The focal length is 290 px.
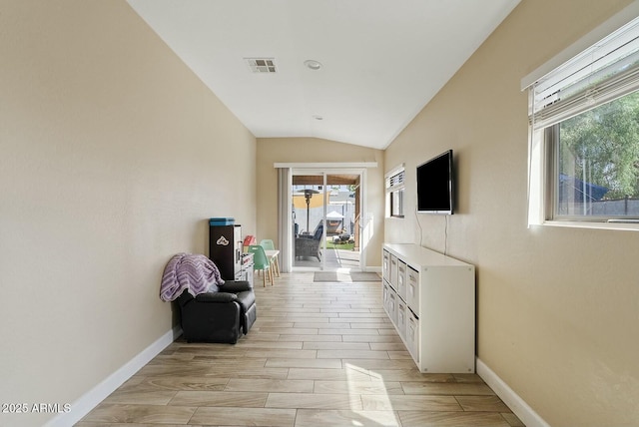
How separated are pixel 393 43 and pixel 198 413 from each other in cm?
323

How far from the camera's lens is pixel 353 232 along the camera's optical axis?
21.3ft

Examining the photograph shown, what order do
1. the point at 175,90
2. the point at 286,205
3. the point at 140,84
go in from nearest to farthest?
the point at 140,84 < the point at 175,90 < the point at 286,205

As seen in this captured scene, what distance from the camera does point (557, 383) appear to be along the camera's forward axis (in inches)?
60.9

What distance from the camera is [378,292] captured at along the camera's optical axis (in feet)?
15.5

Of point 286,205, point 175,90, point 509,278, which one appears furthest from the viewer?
point 286,205

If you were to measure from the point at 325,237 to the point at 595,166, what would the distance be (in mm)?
5233

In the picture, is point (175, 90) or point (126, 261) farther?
point (175, 90)

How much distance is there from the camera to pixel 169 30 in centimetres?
261

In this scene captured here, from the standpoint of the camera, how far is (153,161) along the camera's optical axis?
8.56 feet

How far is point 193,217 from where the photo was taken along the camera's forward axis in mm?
3424

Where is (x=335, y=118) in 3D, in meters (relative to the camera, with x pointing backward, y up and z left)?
(-4.83, 1.60, -0.28)

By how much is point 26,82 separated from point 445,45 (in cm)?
286

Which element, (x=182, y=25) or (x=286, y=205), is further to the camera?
(x=286, y=205)

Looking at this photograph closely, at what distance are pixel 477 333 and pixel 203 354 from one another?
2.41 m

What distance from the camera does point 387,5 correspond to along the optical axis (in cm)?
212

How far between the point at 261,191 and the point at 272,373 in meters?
4.55

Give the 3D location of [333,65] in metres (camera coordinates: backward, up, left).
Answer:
(-3.10, 1.59, -0.16)

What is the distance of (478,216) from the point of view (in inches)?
93.4

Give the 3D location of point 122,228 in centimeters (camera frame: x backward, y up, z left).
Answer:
(-222, -12, 152)

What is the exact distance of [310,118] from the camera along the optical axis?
5.04 m

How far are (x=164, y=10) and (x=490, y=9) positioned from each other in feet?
8.16
